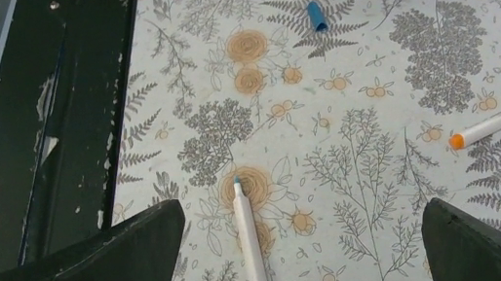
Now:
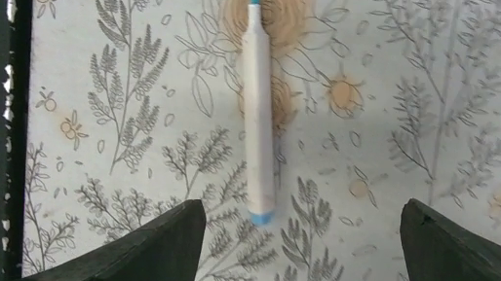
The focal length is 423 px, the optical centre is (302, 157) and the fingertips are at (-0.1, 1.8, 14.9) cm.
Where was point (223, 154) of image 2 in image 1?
[232, 278]
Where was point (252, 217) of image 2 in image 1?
out of view
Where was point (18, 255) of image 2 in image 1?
out of view
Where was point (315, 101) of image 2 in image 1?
[285, 230]
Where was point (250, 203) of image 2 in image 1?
out of view
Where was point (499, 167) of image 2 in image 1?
[420, 241]
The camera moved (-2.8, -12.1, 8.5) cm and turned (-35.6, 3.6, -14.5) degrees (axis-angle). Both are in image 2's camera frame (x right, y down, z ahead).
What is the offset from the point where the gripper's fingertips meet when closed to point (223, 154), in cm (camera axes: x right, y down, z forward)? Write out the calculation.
Match in image 1: (232, 278)
Lens distortion: small
Corrected for the turn = (232, 278) rotated by (35.6, -3.6, 14.5) degrees = (207, -18)
Parallax in y = -18 - 154 = -172 px
Pixels from centre = -18 - 157 = -175 px
Depth = (focal length * move down - pixels from centre * move ahead) / parallax = (423 * (-12.1) - (-175) * 8.5) / (-172) = (-5118.3 - (-1487.5)) / (-172) = -3630.8 / (-172) = 21.1 cm
Right of the camera = (x - centre x) * depth / focal length = (223 - 302) * 21.1 / 423 = -3.9 cm
Down from the camera = (y - centre y) * depth / focal length = (154 - 157) * 21.1 / 423 = -0.1 cm
From the fingertips = (right, down, depth) - fingertips = (-3.9, -0.1, 21.1) - (-0.1, 1.8, 14.9) = (-3.8, -1.9, 6.2) cm
Between the fingers? no
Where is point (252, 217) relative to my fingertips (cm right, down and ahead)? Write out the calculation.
Match in image 1: out of view, so can't triangulate
Estimated depth ~ 20.9 cm
Right of the camera = (x - centre x) * depth / focal length = (252 - 302) * 20.9 / 423 = -2.5 cm
Down from the camera = (y - centre y) * depth / focal length = (217 - 157) * 20.9 / 423 = 3.0 cm
From the fingertips = (right, down, depth) - fingertips = (-2.5, 3.0, 20.9) - (-0.1, 1.8, 14.9) = (-2.4, 1.2, 6.0) cm
Between the fingers? no
